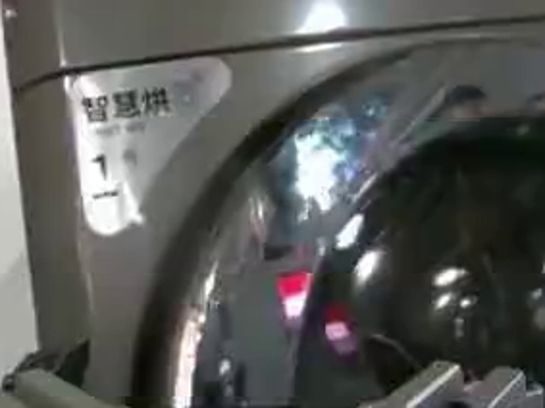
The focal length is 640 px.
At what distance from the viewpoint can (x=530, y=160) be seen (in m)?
0.50

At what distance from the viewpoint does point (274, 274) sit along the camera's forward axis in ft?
1.40

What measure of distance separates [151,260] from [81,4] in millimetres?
204

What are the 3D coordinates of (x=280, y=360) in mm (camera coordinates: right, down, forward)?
(4, 102, 417)

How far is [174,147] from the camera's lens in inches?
18.18

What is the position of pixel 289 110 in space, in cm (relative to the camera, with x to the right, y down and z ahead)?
(1.2, -7.0, 48.0)

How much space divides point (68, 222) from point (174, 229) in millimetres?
76

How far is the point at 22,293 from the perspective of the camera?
0.98m

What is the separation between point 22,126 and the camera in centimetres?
46.9

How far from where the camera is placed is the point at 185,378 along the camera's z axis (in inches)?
15.93

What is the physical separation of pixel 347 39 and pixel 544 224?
0.20 meters

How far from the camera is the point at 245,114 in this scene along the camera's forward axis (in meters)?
0.48

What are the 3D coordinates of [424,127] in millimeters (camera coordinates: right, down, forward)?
(106, -54, 464)

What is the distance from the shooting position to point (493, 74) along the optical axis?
483 millimetres

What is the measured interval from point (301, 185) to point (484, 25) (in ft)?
0.72

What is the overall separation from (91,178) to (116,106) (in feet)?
0.19

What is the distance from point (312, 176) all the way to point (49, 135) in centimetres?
19.5

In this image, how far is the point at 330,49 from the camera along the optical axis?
1.653ft
